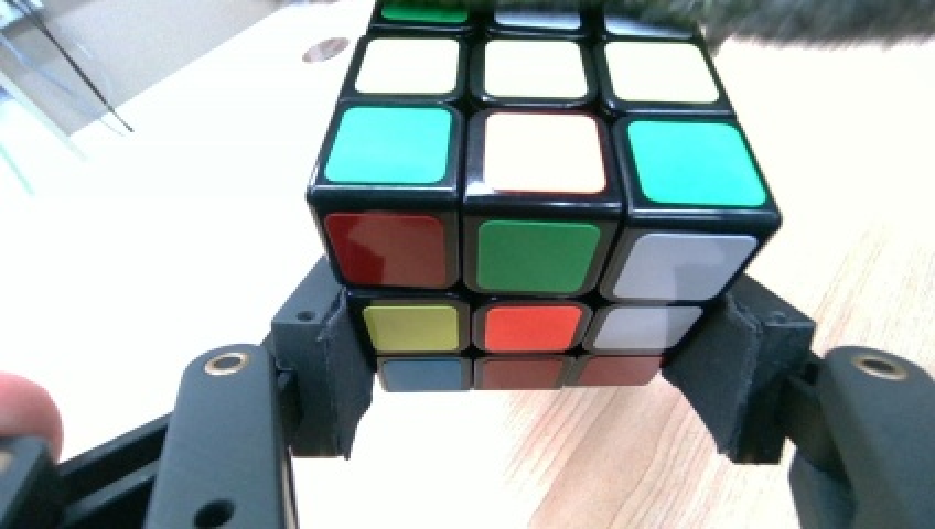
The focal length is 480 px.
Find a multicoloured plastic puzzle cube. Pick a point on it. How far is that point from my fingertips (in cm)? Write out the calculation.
Where the fingertips would meet: pixel (509, 273), depth ≈ 11.2 cm
Multicoloured plastic puzzle cube: pixel (543, 206), depth ≈ 5.4 cm
Forward = object depth - fingertip depth = 5.4 - 11.2 = -5.8 cm
Right of the fingertips ≈ -0.1 cm
Down from the fingertips ≈ -0.8 cm
Distance = √(forward² + right² + down²) = √((-5.8)² + (-0.1)² + (-0.8)²) = 5.9 cm
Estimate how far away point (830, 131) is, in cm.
23.7
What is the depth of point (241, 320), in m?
0.244
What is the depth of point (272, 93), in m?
0.406
